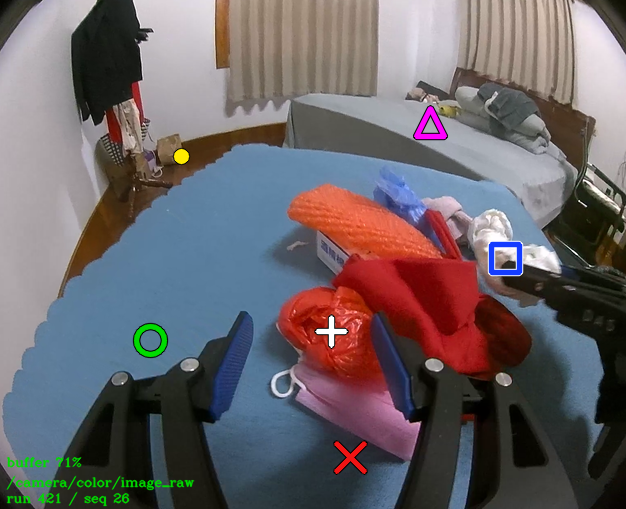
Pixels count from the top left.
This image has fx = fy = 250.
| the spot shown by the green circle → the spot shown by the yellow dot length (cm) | 220.5 |
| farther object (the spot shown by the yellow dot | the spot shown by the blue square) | spot shown by the yellow dot |
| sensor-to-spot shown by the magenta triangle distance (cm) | 112.4 |
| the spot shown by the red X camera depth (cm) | 10.2 |
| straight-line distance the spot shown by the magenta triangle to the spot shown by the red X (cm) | 145.6 |
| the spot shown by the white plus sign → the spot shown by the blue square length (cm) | 13.3 |
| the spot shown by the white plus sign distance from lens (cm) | 12.0 |
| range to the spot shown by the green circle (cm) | 15.2 |
